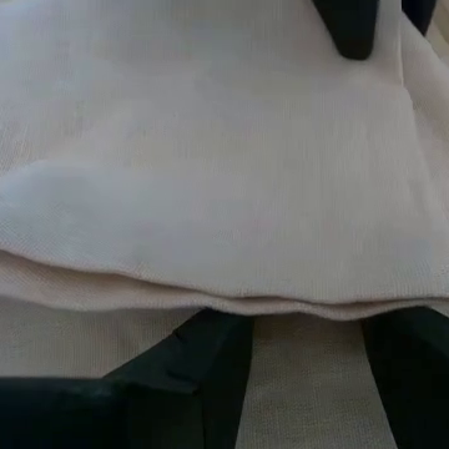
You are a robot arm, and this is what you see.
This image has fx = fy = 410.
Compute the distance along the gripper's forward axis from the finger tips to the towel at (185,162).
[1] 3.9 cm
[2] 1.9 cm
[2]
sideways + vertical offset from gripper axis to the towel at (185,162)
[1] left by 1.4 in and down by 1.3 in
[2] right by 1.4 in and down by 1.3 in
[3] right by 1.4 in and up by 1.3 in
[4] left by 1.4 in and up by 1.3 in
[4]
